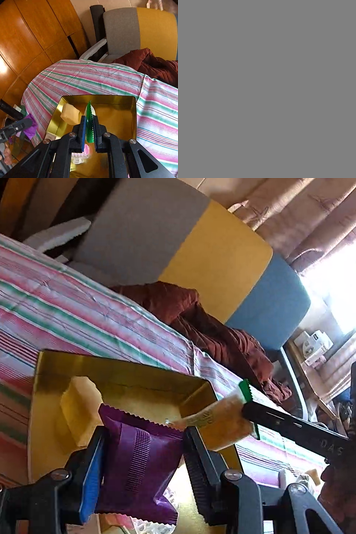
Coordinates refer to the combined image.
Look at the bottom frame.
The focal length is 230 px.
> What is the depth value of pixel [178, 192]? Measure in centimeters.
78.0 centimeters.
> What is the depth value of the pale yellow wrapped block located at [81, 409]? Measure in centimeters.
20.6 centimeters.
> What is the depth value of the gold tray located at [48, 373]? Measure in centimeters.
25.6 centimeters.
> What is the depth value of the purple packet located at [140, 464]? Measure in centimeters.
9.7 centimeters.
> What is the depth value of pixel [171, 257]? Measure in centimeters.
90.1 centimeters.
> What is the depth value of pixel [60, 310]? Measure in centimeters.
35.4 centimeters.
